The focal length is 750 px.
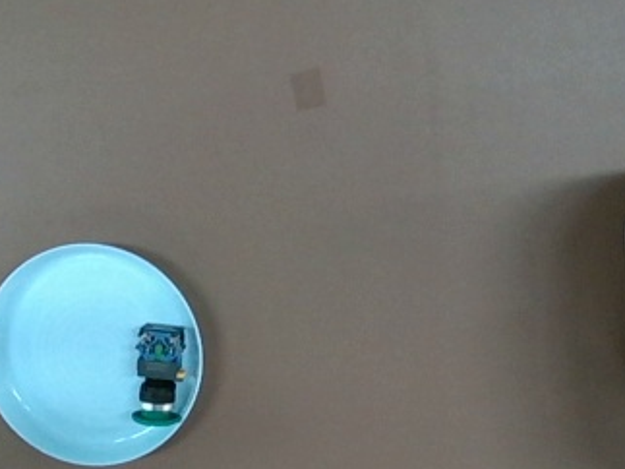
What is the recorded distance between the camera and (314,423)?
615mm

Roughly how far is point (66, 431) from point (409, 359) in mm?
292

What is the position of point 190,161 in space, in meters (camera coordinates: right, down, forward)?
(-0.099, -0.058, 0.601)

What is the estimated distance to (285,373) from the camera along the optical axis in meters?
0.612

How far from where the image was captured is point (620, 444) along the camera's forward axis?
24.12 inches

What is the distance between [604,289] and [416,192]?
166mm

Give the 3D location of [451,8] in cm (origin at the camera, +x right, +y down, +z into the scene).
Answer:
(10.5, -17.2, 59.0)

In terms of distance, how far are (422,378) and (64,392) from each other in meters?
0.297

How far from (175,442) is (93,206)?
208mm

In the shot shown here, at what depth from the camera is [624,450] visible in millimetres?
613

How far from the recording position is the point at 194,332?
1.979 ft

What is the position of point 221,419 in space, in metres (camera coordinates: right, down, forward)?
(-0.076, 0.154, 0.616)

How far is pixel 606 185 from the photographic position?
0.598 metres

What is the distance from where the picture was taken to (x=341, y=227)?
0.603 metres

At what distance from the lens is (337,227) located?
1.980 feet

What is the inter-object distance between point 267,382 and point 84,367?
154 millimetres

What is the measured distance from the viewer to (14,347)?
1.992 feet

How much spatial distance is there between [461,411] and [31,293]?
0.366 m
